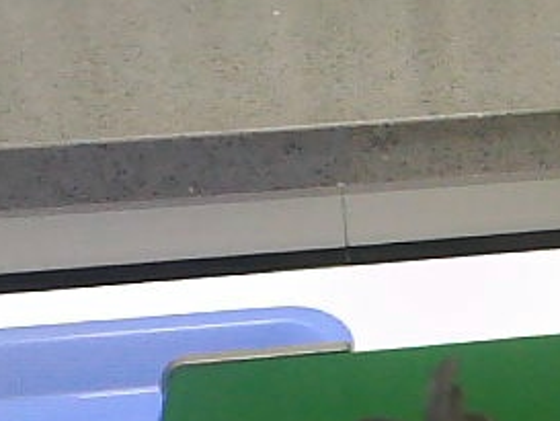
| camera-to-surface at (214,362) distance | 42.6 centimetres. |
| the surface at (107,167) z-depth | 57.1 centimetres. |
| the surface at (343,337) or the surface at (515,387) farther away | The surface at (343,337). |
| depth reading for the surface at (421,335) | 53.4 centimetres. |
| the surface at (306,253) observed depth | 60.5 centimetres. |
